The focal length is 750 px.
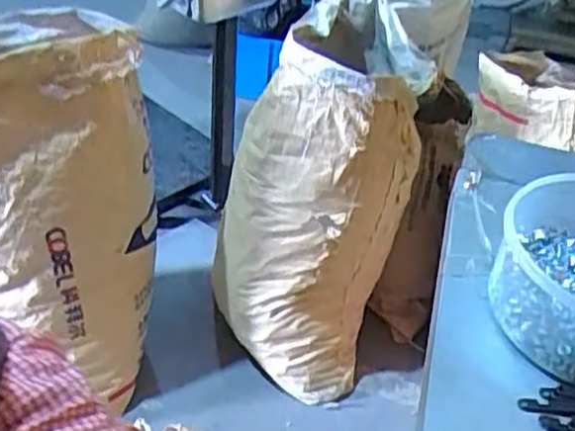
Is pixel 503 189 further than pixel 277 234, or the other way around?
pixel 277 234

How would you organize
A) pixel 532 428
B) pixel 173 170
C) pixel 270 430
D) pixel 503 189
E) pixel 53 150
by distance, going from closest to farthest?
1. pixel 532 428
2. pixel 503 189
3. pixel 53 150
4. pixel 270 430
5. pixel 173 170

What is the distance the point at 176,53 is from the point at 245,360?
1.05m

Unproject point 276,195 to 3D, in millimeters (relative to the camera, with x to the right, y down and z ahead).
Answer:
(-18, -34, 1254)

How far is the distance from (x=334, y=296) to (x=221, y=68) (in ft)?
1.57

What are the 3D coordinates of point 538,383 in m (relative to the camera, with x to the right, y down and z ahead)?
(0.157, 0.105, 0.461)

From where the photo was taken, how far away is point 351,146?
1.17 m

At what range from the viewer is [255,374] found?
145.2cm

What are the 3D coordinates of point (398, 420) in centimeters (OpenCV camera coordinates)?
(21.5, 39.9, 144.6)

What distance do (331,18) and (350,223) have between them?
14.35 inches

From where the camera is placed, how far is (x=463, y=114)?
5.068ft

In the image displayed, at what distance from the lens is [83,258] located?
1.21m

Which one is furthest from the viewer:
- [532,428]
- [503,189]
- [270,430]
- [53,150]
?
[270,430]

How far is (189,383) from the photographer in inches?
59.53

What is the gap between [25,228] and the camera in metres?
1.15

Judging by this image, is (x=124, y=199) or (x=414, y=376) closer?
(x=124, y=199)

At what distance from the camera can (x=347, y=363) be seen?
148.7 centimetres

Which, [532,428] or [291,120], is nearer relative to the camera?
[532,428]

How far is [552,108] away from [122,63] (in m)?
0.67

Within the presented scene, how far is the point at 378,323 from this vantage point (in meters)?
1.59

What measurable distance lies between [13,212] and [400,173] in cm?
61.5

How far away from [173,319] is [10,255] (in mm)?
431

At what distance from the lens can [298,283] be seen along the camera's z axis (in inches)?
52.45
